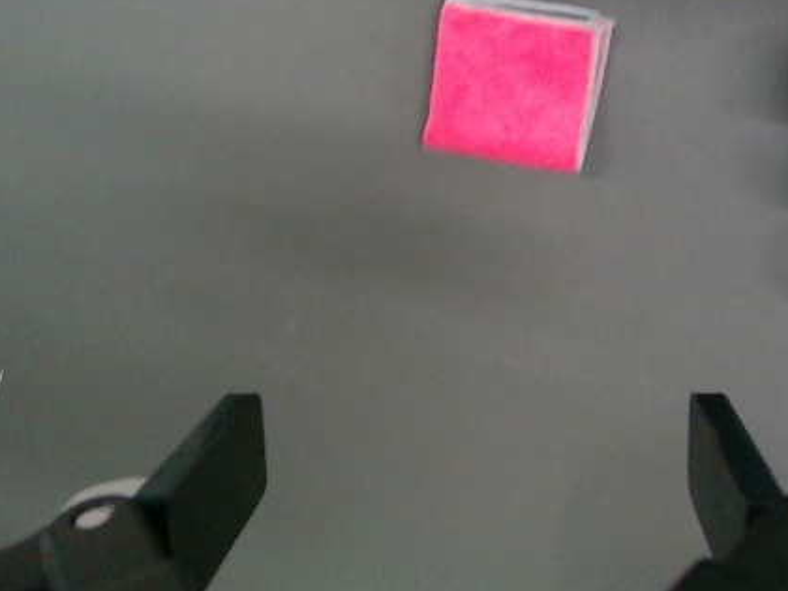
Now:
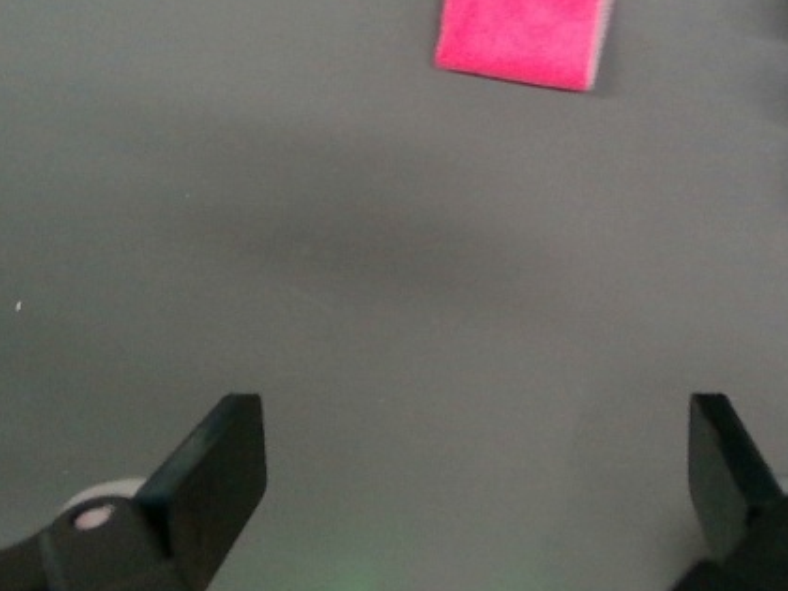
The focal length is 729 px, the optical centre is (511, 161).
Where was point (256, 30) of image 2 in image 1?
[243, 107]
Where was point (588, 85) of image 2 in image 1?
[577, 167]
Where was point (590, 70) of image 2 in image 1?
[579, 152]
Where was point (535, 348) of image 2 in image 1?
[525, 425]
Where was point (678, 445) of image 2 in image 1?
[670, 524]
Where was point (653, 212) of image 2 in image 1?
[644, 292]
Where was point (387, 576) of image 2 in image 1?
out of view
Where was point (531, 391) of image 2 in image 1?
[521, 468]
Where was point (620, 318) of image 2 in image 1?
[610, 396]
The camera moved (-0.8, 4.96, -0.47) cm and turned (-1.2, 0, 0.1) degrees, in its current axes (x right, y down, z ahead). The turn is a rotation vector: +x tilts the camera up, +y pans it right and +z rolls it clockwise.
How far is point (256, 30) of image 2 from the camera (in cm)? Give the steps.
Same point in image 1: (243, 107)
Lens distortion: small
With the camera's turn undone = (243, 107) rotated by (1.2, 0, -0.1) degrees = (242, 92)
Parallax in y = 92 − 30 = 62 px
Pixels from centre = 92 − 161 = -69 px
Depth = (focal length × move down − pixels from centre × move ahead) ÷ parallax = (729 × 4.96 − (-69) × (-0.47)) ÷ 62 = (3615.84 − 32.43) ÷ 62 = 3583.41 ÷ 62 = 57.8 cm
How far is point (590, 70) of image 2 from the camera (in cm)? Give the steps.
Same point in image 1: (579, 152)
Lens distortion: small
With the camera's turn undone = (579, 152) rotated by (1.2, 0, -0.1) degrees = (579, 137)
Parallax in y = 137 − 70 = 67 px
Pixels from centre = 137 − 161 = -24 px
Depth = (focal length × move down − pixels from centre × move ahead) ÷ parallax = (729 × 4.96 − (-24) × (-0.47)) ÷ 67 = (3615.84 − 11.28) ÷ 67 = 3604.56 ÷ 67 = 53.8 cm
